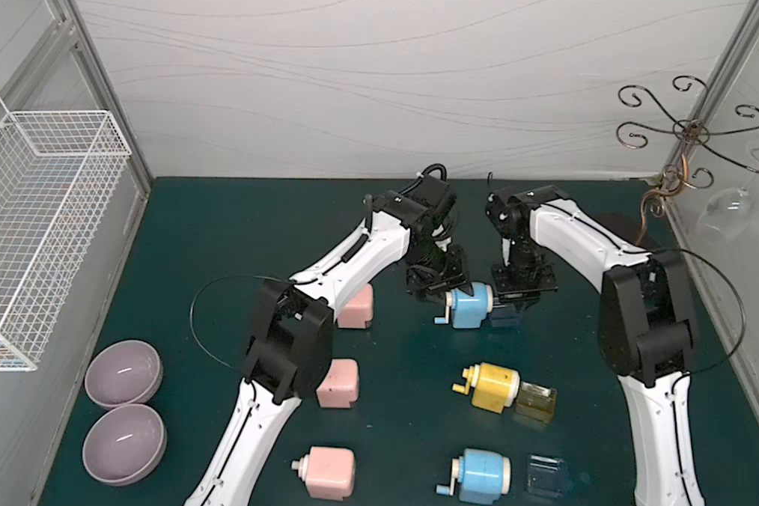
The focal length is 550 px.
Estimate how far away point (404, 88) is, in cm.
109.6
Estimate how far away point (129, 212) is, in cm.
121.7
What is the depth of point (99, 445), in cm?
82.8
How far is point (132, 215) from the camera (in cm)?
121.5
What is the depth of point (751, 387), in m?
0.98
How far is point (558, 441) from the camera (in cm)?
87.6
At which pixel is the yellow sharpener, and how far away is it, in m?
(493, 387), 0.851 m
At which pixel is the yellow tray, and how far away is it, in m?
(536, 404), 0.907 m
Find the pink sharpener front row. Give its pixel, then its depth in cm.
(328, 472), 77.2 cm
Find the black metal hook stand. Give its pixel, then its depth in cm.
(694, 135), 86.4 cm
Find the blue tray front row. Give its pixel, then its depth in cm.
(547, 476), 83.7 cm
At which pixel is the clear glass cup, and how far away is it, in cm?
(727, 213), 88.6 cm
